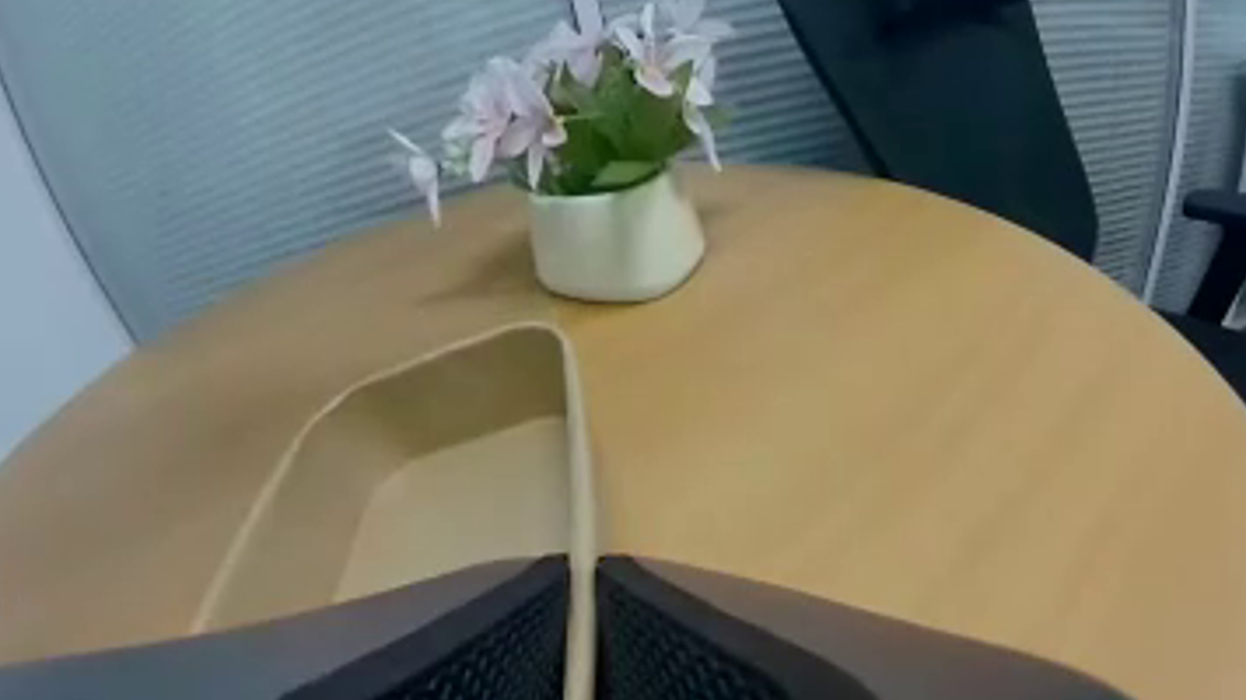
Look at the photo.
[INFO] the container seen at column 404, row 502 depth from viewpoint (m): 0.173
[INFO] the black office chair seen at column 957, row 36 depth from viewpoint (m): 0.502
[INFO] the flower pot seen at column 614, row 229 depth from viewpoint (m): 0.330
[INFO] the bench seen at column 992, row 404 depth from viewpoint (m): 0.198
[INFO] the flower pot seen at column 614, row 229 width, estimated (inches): 2.8
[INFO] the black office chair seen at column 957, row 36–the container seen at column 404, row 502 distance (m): 0.681
